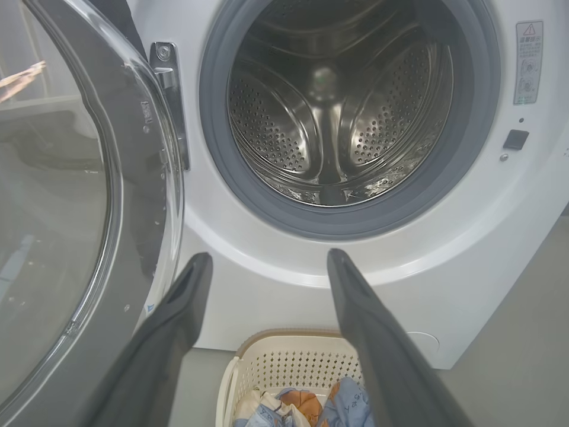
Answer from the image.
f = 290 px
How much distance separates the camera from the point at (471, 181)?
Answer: It's 36.3 cm away.
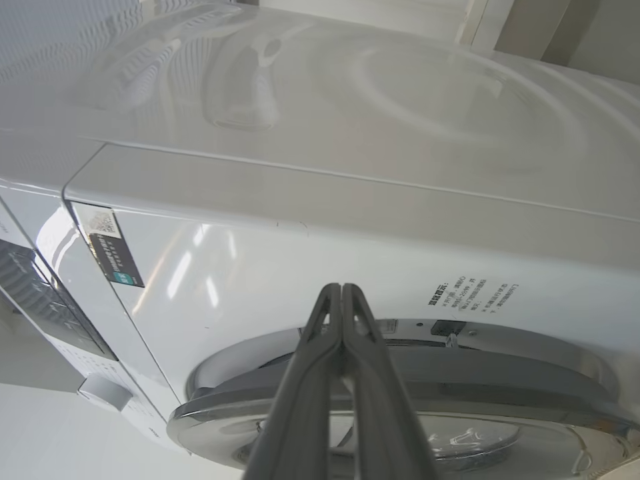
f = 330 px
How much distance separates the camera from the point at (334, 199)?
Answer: It's 19.2 cm away.
